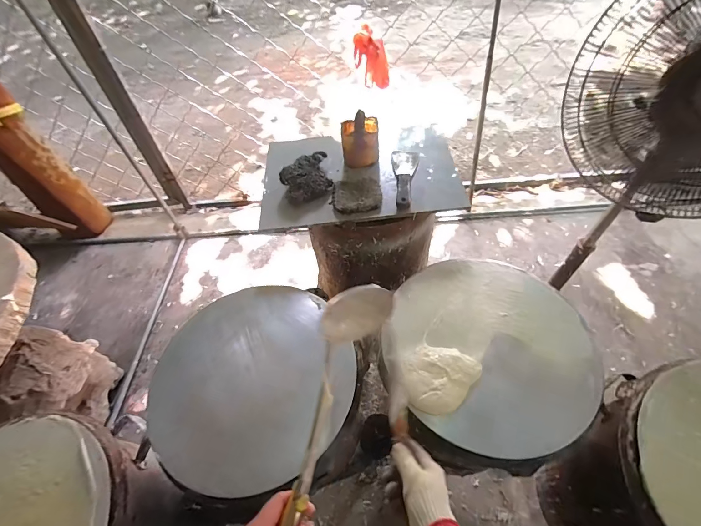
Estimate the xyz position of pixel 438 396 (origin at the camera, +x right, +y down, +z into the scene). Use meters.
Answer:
(0.152, 0.229, 0.573)

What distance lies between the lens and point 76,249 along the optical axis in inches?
81.88

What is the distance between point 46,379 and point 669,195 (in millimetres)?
1924

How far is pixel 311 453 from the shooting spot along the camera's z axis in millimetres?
360

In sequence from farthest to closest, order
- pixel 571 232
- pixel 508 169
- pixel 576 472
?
pixel 508 169 → pixel 571 232 → pixel 576 472

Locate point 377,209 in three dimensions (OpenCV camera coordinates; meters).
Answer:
(0.062, -0.121, 0.758)

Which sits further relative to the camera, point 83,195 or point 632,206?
point 83,195

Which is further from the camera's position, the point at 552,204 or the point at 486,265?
the point at 552,204

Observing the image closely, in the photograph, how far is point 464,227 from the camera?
6.196 feet

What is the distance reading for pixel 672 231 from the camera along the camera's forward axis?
1716 mm

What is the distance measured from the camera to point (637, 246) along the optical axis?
171.6 cm

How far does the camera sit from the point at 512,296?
2.233ft

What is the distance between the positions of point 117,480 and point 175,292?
53.84 inches

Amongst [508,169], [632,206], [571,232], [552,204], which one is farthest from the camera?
[508,169]

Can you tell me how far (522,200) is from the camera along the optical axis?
6.888ft

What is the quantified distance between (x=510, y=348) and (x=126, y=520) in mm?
733

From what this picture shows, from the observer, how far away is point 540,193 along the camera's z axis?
208.2cm

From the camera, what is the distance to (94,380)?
4.689ft

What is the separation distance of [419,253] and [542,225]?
4.316 feet

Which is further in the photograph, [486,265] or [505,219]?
[505,219]

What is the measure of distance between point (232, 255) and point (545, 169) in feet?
6.686

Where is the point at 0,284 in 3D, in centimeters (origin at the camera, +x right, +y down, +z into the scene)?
(-98.8, 6.1, 94.1)

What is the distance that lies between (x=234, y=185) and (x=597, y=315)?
2310 mm
